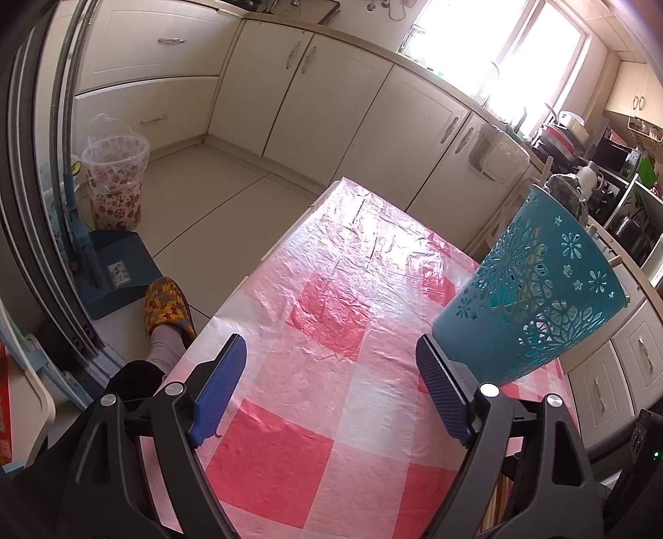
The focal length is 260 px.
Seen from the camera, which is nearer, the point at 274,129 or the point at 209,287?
the point at 209,287

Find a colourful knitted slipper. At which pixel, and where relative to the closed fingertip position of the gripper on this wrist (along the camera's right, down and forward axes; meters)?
[168,307], offset (-0.324, 0.041, 0.307)

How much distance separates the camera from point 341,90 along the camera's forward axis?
86.3cm

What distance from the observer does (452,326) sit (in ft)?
0.629

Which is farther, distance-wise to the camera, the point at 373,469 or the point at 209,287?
the point at 209,287

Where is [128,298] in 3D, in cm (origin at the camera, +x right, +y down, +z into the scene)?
(-48.3, 6.9, 47.0)

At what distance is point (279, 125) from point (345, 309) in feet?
3.608

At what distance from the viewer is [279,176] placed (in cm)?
117.4

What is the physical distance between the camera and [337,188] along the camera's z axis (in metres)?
0.308

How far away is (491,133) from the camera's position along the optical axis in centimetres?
73.4

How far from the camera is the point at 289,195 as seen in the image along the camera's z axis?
1.119 metres

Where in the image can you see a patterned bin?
[116,183]

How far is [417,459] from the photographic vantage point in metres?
0.121

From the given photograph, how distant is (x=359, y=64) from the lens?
77.6 cm

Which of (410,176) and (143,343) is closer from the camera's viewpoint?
(143,343)

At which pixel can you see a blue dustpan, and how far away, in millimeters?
(120, 270), 509 millimeters

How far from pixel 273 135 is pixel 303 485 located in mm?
1230

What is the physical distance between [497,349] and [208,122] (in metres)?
1.430

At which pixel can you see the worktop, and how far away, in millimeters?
(315, 332), 161 millimeters

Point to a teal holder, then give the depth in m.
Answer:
(535, 290), 0.124 m

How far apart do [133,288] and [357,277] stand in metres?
0.551

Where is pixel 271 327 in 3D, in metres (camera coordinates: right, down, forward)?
(-0.035, 0.034, 0.148)
